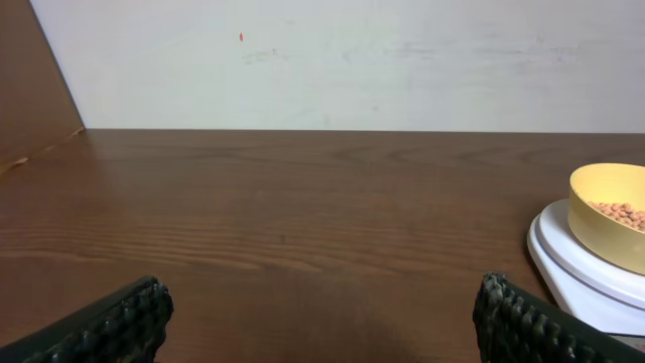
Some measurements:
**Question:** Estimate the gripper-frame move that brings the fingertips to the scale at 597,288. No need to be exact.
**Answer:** 22 cm to the right, 12 cm down, 12 cm forward

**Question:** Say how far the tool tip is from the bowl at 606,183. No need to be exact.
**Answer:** 35 cm

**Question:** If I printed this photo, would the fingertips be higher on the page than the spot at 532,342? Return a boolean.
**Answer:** true

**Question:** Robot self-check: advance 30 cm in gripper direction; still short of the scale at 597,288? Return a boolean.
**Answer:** false

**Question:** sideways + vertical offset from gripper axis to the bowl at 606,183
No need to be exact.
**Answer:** 27 cm to the right, 7 cm down

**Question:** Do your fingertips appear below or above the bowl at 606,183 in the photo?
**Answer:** below

